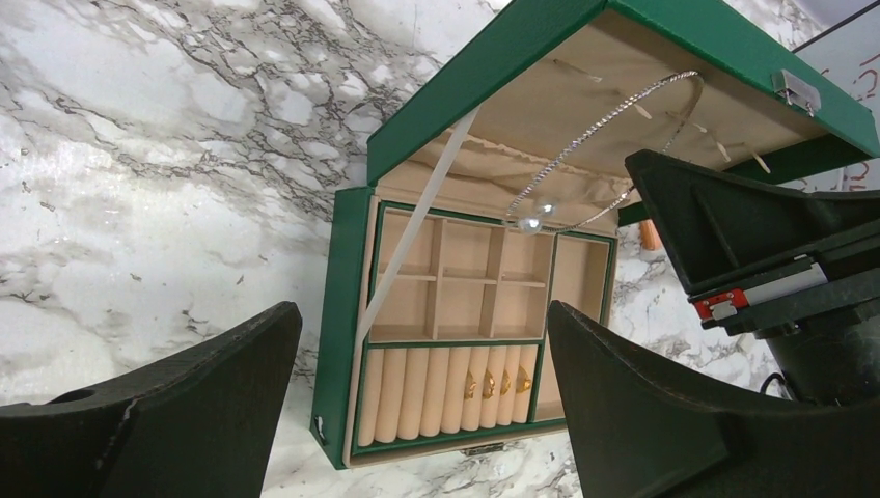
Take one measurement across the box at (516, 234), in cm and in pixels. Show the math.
Actual size ≈ 31.4 cm
Edge pixels: (312, 412), (754, 27)
Size in pixels = √((754 − 312)² + (412 − 27)²) = 586 px
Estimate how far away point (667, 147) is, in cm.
26.4
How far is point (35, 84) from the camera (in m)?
0.226
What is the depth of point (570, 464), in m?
0.463
